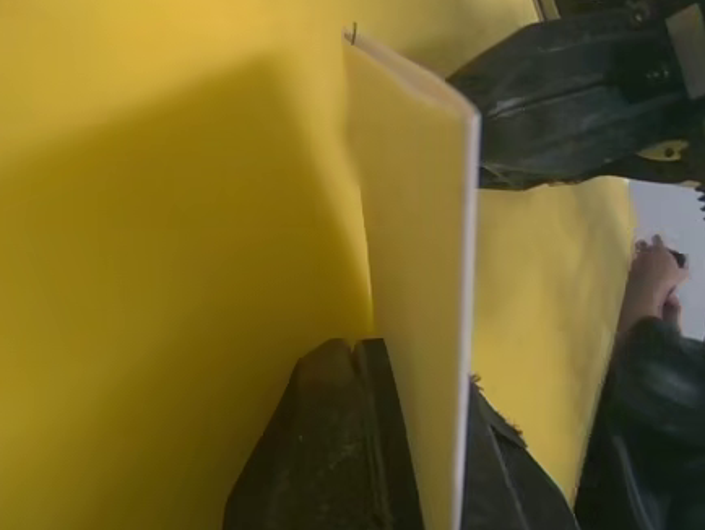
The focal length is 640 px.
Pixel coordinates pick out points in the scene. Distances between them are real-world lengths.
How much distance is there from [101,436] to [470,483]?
0.132 feet

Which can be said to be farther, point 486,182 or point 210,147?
point 486,182

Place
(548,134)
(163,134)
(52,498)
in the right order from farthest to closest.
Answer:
(548,134) > (163,134) > (52,498)

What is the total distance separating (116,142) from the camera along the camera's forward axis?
0.257 feet

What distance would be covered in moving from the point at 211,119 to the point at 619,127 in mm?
87

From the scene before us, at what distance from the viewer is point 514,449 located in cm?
7.0

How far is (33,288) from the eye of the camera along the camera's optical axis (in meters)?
0.07

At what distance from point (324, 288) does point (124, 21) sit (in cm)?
4.8

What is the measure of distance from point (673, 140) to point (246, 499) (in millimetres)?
128

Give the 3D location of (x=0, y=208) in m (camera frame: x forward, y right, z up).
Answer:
(0.066, -0.038, 0.006)

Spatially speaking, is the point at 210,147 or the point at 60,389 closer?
the point at 60,389

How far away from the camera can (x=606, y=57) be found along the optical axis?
134 mm

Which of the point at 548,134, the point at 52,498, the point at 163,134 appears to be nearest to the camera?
the point at 52,498

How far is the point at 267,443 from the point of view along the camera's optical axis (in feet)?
0.23

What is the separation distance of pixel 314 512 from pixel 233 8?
7.7cm

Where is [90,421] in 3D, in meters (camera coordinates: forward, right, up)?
(0.068, -0.029, -0.017)

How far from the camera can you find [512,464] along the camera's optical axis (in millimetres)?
68

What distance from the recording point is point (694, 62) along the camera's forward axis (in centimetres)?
14.1

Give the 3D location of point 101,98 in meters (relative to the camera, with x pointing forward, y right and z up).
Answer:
(0.078, -0.031, 0.021)

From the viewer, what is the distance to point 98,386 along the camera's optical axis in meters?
0.07

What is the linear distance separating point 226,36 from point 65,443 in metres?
0.06

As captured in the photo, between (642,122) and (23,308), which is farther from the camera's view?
(642,122)

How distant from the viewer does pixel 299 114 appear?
4.30 inches
